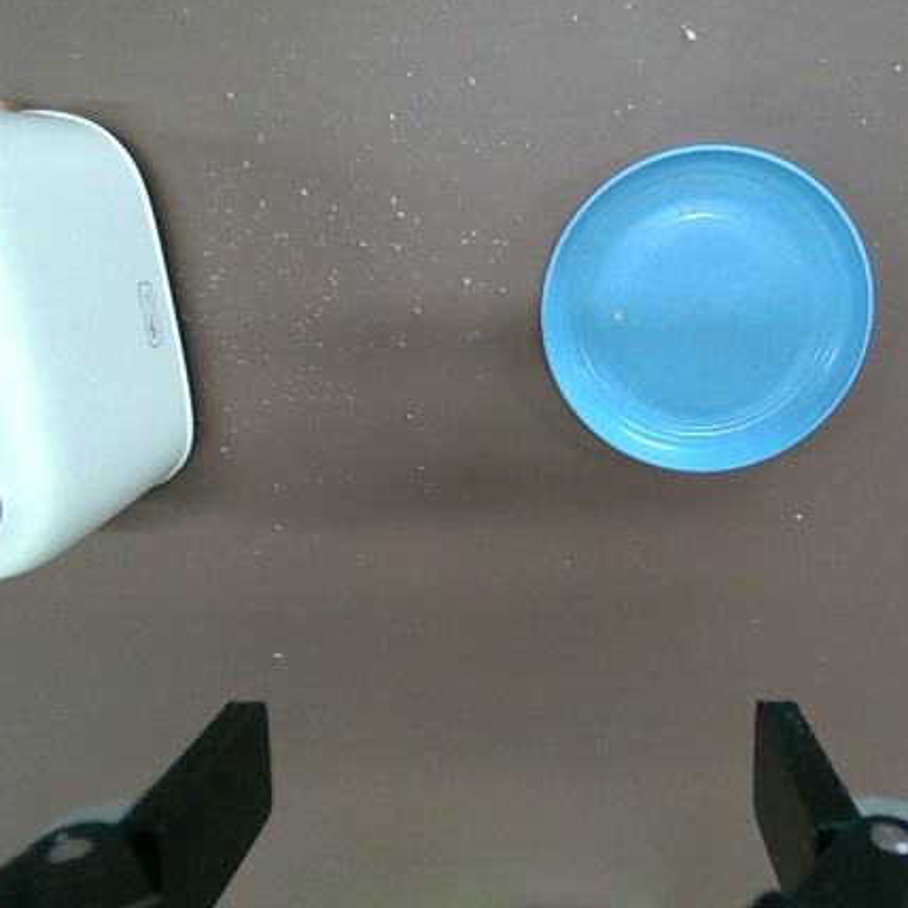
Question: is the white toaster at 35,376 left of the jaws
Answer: Yep

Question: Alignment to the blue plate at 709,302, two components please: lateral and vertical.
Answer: 9.7 centimeters right, then 9.7 centimeters up

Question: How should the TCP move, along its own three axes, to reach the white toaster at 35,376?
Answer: 23.5 centimeters left, then 5.8 centimeters up, then 21.6 centimeters forward

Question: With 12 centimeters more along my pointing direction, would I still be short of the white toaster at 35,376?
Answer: Yep

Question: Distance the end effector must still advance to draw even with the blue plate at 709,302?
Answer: 35.1 centimeters

